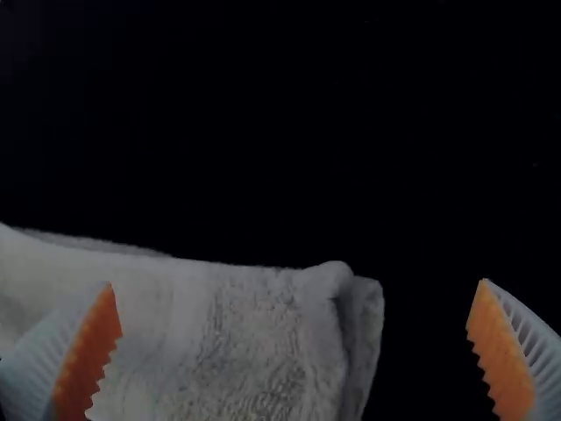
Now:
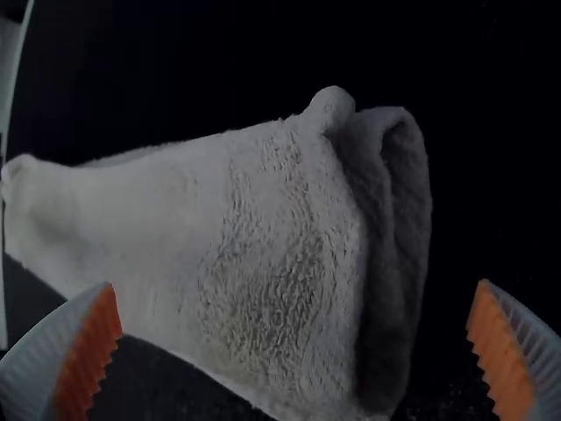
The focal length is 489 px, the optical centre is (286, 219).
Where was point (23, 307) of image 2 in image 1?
out of view
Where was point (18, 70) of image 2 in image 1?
out of view
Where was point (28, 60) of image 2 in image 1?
out of view
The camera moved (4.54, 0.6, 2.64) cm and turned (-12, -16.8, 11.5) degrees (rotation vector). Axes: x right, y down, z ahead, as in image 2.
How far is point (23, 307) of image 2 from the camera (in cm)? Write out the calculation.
In image 1: out of view, so can't triangulate
Estimated depth ≈ 48.9 cm
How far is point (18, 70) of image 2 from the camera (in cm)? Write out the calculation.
In image 1: out of view, so can't triangulate
Estimated depth ≈ 61.4 cm
